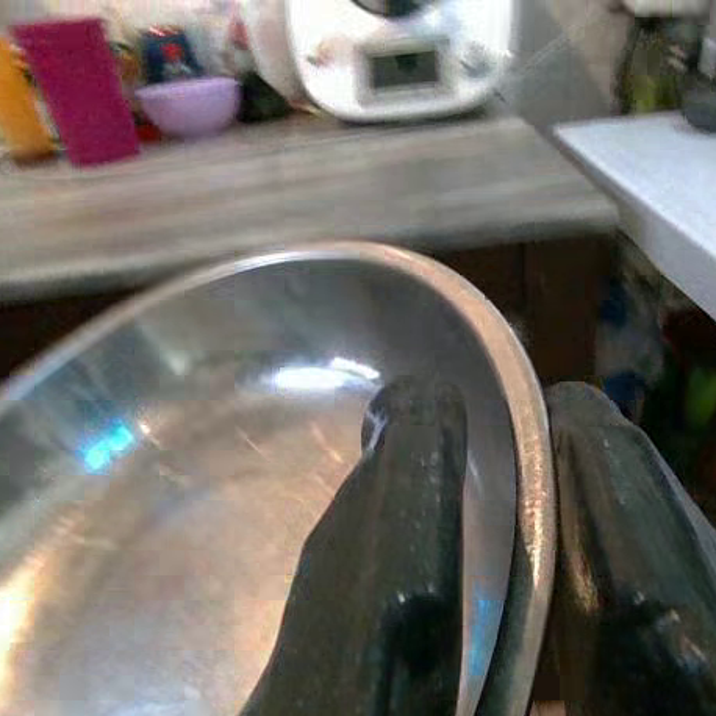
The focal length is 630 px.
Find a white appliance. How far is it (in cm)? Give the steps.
Location: (374, 61)
Edges: (294, 60), (510, 60)
Apparent span = 510 - 294 = 216 px
Physical span ≈ 26.3 cm
Distance from the camera = focal length · physical span / apparent span = 630 · 26.3 / 216 = 76.7 cm
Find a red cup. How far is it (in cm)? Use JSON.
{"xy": [78, 38], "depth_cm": 72.7}
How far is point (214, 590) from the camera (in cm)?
14.9
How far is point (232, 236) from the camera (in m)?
0.464
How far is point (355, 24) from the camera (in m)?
0.764
